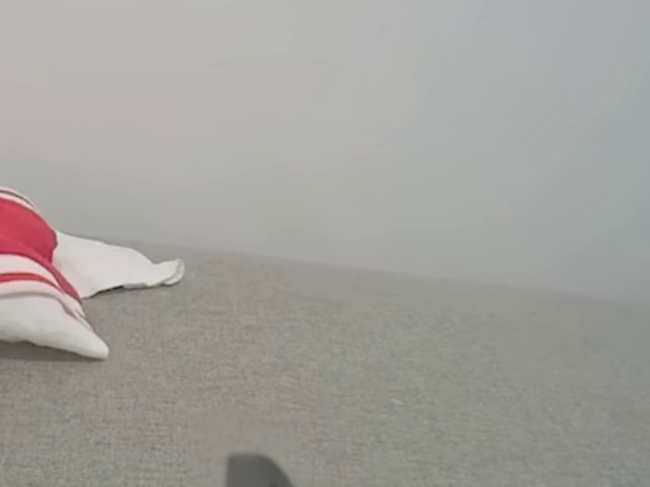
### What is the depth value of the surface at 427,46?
About 69.7 cm.

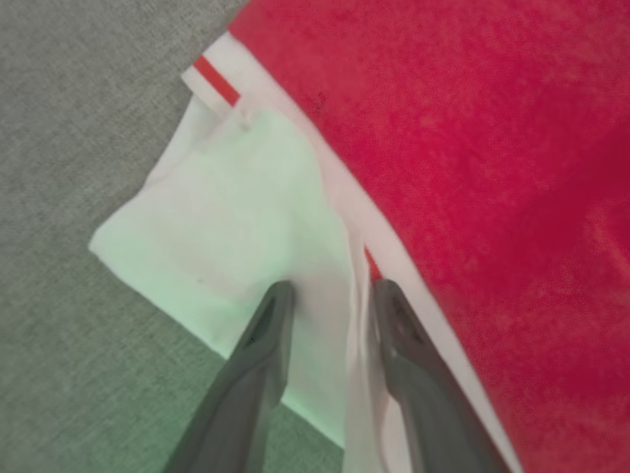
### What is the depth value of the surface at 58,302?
About 10.8 cm.

